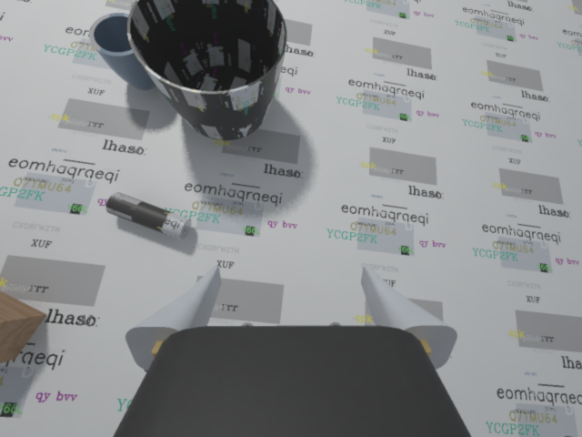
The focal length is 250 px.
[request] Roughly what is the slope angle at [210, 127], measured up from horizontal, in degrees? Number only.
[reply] 80
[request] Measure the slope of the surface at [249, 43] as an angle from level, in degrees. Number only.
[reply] 80
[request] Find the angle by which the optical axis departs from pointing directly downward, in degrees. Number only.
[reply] 15
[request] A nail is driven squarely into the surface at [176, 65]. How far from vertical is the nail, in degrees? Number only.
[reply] 79
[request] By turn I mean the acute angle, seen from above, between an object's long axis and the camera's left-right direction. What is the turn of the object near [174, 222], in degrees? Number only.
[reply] 20
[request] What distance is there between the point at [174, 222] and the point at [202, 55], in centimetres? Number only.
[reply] 19
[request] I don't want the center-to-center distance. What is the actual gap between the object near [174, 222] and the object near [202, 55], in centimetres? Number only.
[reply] 9
